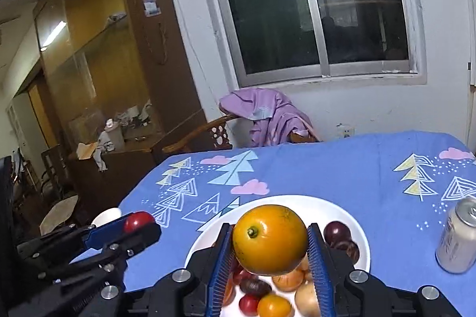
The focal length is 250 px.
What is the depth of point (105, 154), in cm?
122.4
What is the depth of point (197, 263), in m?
0.088
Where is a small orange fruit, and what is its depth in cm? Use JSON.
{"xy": [275, 310], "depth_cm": 24.0}
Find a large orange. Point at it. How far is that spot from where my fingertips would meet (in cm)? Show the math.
Where the fingertips would meet: pixel (273, 235), depth ~ 12.9 cm
Large orange: pixel (270, 235), depth ~ 10.6 cm
Ahead = object depth - fingertip depth = 10.6 - 12.9 = -2.3 cm
Right of the fingertips ~ -0.1 cm
Down from the fingertips ~ -0.7 cm
Total distance = sqrt(ahead**2 + right**2 + down**2) = sqrt((-2.3)**2 + (-0.1)**2 + (-0.7)**2) = 2.4 cm
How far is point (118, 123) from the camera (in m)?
1.218
